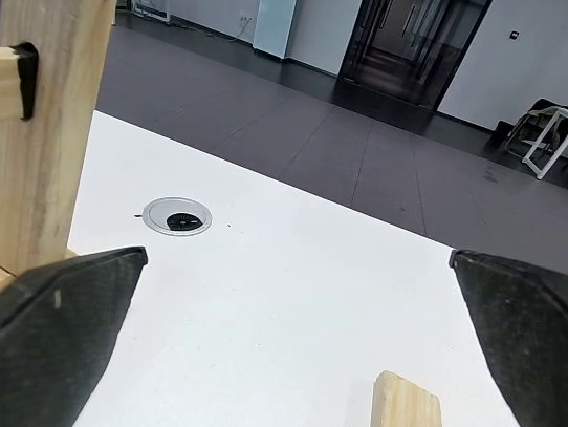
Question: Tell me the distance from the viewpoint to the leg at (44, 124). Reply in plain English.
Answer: The leg at (44, 124) has a depth from the camera of 141 millimeters.

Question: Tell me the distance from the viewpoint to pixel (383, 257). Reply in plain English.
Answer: Pixel (383, 257) has a depth from the camera of 329 millimeters.

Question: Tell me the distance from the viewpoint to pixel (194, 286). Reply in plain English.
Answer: Pixel (194, 286) has a depth from the camera of 236 millimeters.

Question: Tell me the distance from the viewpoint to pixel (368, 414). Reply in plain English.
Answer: Pixel (368, 414) has a depth from the camera of 183 millimeters.

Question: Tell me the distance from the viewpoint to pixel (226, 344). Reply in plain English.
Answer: Pixel (226, 344) has a depth from the camera of 203 millimeters.

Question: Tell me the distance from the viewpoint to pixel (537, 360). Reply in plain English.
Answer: Pixel (537, 360) has a depth from the camera of 60 millimeters.

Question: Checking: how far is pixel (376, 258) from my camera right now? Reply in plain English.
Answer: The distance between the lens and pixel (376, 258) is 324 millimeters.

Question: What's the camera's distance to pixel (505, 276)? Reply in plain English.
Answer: The distance from the camera to pixel (505, 276) comes out to 70 millimeters.

